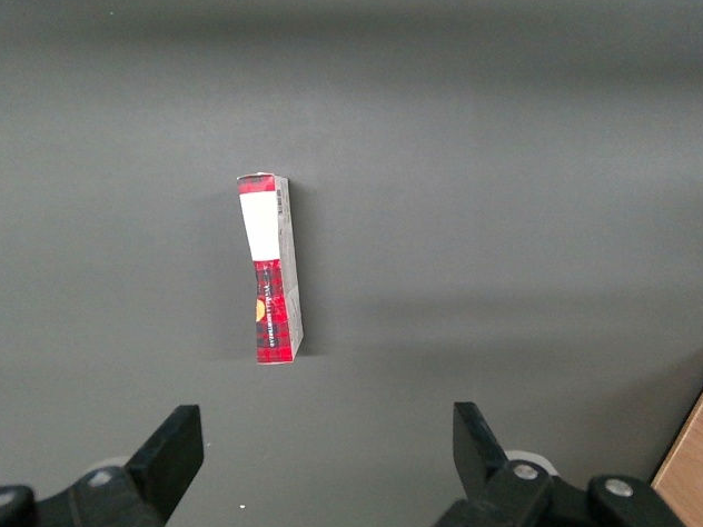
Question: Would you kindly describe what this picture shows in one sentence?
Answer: A slim red and white box with a plaid pattern lies on a plain grey surface, with black gripper fingers at the bottom edge and a piece of wood-toned material in the lower right corner.

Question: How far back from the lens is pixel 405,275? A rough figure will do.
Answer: 54 cm

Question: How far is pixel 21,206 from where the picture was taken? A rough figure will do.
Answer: 52 cm

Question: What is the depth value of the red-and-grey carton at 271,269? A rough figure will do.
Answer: 46 cm

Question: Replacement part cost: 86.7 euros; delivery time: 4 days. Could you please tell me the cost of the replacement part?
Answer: The replacement part costs 86.7 euros.

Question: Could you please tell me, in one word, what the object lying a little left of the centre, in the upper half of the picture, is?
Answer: Box

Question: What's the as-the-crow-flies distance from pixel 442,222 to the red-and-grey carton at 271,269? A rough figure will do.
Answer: 21 cm

